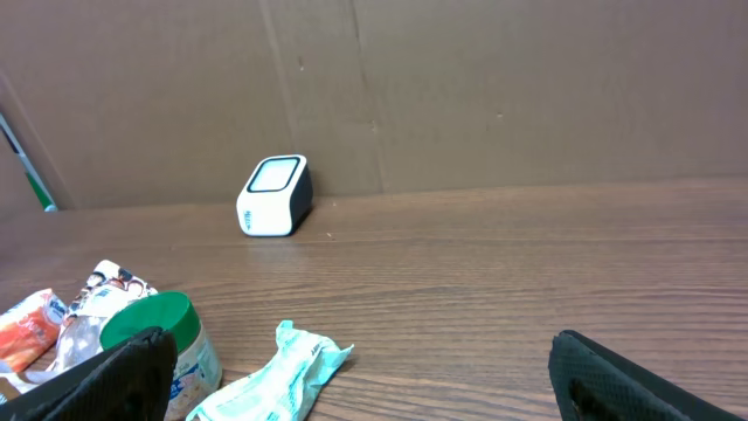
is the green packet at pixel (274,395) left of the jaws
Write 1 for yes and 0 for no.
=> 1
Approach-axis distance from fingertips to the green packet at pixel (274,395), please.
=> 0.122 m
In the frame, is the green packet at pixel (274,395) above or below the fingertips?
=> below
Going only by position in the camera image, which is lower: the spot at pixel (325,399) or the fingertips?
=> the spot at pixel (325,399)
